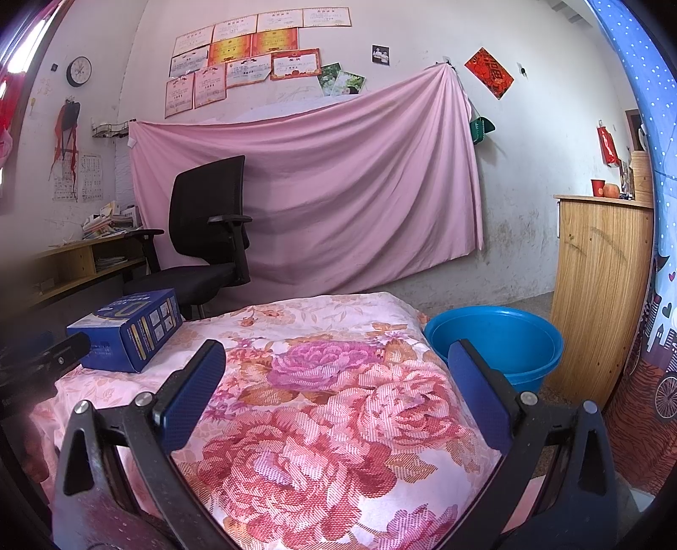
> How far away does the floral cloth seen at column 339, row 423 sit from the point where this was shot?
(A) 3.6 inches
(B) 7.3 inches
(B) 7.3 inches
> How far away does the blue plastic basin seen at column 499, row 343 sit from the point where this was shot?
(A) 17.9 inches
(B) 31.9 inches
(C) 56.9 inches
(A) 17.9 inches
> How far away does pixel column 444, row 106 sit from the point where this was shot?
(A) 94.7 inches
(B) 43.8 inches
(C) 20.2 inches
(B) 43.8 inches
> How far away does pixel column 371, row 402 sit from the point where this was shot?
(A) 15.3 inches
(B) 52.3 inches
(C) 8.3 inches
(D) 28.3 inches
(C) 8.3 inches
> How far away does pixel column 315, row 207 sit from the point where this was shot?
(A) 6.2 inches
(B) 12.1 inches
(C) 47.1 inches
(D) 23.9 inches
(C) 47.1 inches
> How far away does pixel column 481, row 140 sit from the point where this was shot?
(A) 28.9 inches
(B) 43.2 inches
(B) 43.2 inches
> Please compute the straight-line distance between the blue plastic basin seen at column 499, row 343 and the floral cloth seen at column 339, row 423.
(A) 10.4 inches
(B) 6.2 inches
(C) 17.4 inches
(C) 17.4 inches
